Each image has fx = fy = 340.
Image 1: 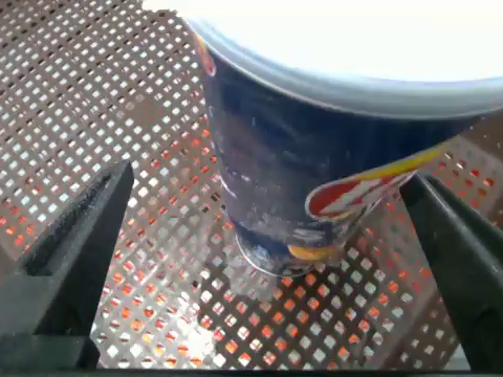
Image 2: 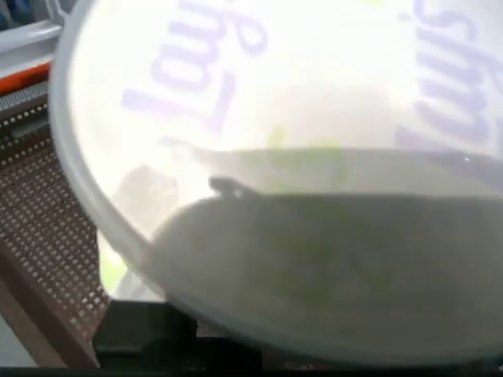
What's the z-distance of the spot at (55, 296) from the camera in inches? The depth is 15.8 in.
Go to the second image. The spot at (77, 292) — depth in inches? Roughly 16.3 in.
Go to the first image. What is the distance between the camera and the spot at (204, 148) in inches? That's 10.8 in.
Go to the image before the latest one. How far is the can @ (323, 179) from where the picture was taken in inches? Roughly 3.1 in from the viewpoint.
